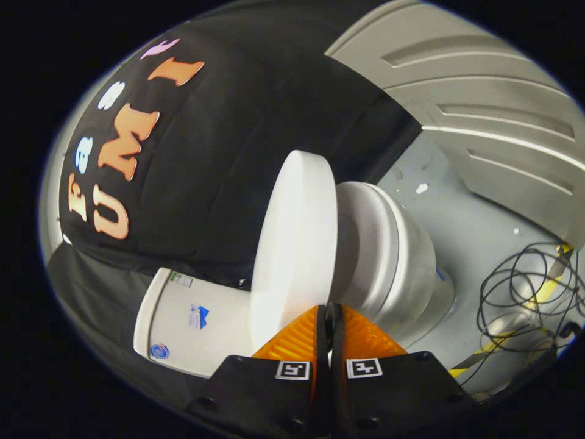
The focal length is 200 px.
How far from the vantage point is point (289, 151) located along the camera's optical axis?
1.02 m

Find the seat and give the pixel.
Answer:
[366, 243]

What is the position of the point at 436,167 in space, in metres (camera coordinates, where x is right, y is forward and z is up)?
(0.658, 0.709, 0.293)

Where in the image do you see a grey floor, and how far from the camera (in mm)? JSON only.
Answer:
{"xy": [481, 225], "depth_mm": 379}

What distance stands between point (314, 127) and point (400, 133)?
615mm

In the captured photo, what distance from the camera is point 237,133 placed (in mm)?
904

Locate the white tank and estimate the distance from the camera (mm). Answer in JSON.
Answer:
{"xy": [201, 322], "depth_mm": 412}

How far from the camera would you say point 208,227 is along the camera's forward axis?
3.806 ft

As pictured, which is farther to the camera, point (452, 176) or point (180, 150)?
point (180, 150)

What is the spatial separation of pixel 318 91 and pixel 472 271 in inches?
45.03

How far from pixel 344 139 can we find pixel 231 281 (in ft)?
4.72

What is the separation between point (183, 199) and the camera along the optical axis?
101.8 centimetres

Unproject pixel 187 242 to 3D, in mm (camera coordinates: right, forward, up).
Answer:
(-714, 1177, -172)

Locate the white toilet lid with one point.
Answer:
[294, 243]

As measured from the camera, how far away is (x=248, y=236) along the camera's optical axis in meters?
1.28

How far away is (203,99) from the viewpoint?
2.409ft

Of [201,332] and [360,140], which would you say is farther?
[360,140]

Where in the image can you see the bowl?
(418, 268)

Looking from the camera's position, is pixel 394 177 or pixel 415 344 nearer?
pixel 415 344

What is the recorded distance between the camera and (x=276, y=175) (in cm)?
108.9

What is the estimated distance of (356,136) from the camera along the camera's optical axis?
103.8 cm

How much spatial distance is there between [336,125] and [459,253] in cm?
96.0
